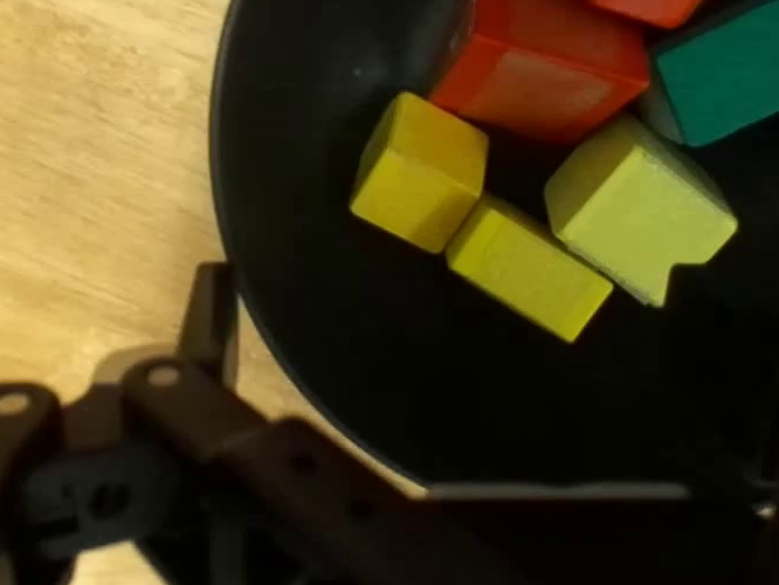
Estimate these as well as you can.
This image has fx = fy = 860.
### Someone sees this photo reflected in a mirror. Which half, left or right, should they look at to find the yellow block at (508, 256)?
Left.

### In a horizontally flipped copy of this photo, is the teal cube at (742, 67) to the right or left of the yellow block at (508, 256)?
Left.

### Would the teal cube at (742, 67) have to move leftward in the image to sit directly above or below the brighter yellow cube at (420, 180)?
Yes.

